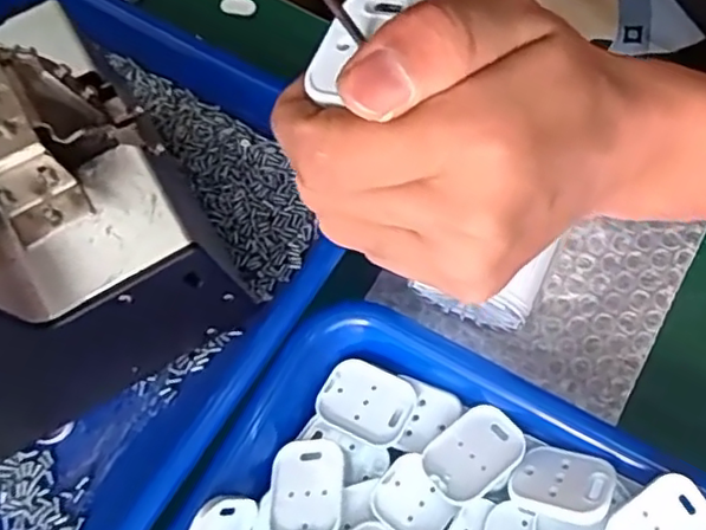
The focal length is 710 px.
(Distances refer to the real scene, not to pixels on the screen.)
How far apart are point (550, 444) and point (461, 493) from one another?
0.043 metres

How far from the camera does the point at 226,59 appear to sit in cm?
39.1

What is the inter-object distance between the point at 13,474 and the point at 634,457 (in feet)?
0.828

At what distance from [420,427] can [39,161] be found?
6.55 inches

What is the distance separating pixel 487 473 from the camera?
27.0 centimetres

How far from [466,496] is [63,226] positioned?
0.172m

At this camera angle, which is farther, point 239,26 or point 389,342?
point 239,26

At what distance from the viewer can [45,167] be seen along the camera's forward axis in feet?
0.845

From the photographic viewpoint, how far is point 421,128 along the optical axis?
0.598 ft

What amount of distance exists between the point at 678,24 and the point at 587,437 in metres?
0.186

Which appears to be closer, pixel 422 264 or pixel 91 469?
pixel 422 264

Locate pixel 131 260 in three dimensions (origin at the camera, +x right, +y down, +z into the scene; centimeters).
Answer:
(-7.1, -0.1, 25.7)

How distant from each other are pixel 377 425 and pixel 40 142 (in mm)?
157

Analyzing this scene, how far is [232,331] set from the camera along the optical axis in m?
0.329

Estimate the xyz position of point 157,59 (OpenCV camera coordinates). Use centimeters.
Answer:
(-9.4, -10.3, 38.8)

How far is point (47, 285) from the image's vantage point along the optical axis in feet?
0.844

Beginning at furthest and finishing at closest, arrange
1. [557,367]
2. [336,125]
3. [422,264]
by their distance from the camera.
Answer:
[557,367] → [422,264] → [336,125]

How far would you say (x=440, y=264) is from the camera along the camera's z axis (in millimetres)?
215

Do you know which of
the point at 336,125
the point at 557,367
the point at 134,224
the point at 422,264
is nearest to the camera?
the point at 336,125

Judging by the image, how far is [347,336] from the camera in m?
0.311

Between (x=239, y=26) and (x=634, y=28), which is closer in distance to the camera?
(x=634, y=28)

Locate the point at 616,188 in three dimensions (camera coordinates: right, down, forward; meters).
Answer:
(0.090, -0.026, 0.231)

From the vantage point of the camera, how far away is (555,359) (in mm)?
304
